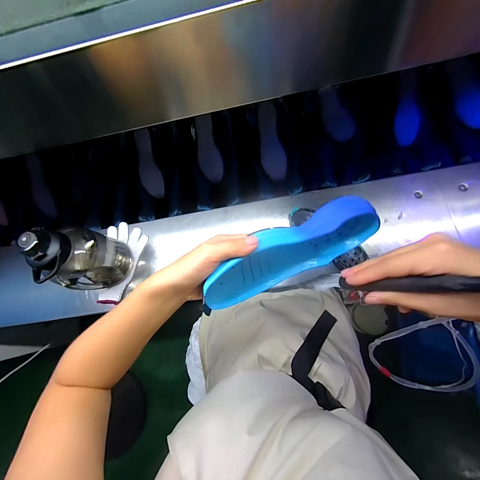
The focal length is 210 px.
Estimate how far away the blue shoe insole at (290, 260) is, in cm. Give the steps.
Opposite edges: (202, 287), (376, 210)
Real size ≈ 24.1 cm
Apparent size = sqrt((376 - 202)^2 + (287 - 210)^2) = 190 px
Depth = focal length * real size / apparent size = 210 * 24.1 / 190 = 26.6 cm
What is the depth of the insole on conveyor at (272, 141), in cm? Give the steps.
Opposite edges: (268, 101), (275, 181)
Real size ≈ 23.6 cm
Apparent size = sqrt((275 - 268)^2 + (181 - 101)^2) = 80 px
Depth = focal length * real size / apparent size = 210 * 23.6 / 80 = 62.0 cm
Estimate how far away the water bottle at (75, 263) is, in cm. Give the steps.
Opposite edges: (24, 257), (132, 257)
Real size ≈ 24.9 cm
Apparent size = 132 - 24 = 108 px
Depth = focal length * real size / apparent size = 210 * 24.9 / 108 = 48.4 cm
